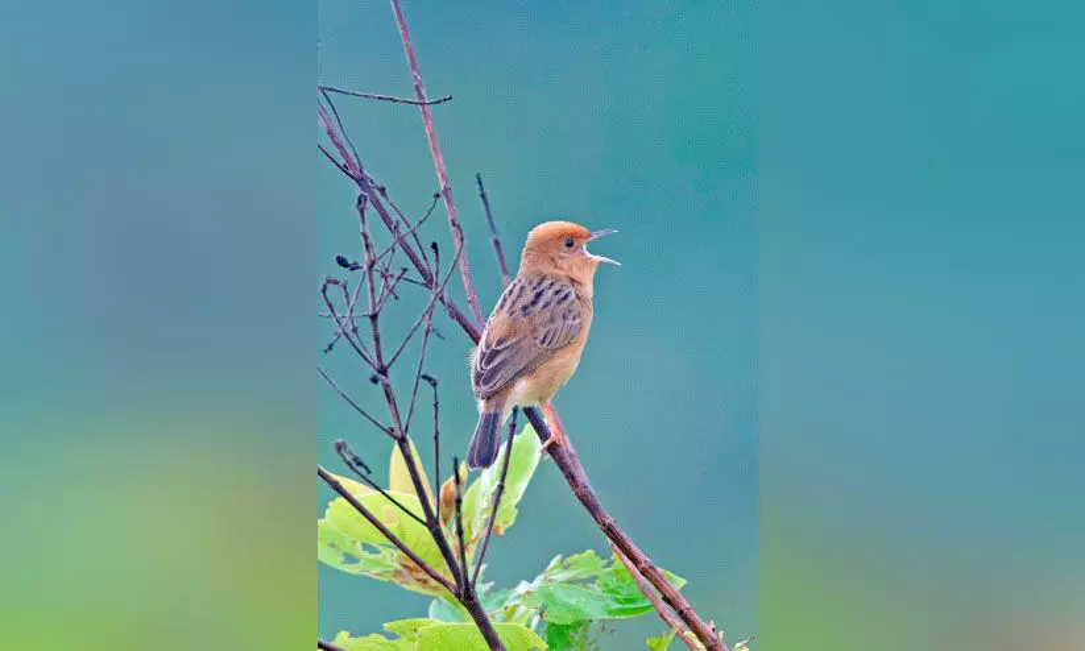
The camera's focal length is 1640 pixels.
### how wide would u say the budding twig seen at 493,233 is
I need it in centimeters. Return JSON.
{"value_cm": 0.3}

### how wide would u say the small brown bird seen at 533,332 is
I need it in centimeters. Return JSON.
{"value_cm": 4.0}

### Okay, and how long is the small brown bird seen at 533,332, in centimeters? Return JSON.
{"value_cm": 10.5}

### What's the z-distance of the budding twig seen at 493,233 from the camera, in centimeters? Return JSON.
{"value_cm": 63.0}

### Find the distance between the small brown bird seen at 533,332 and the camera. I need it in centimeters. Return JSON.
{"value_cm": 66.1}

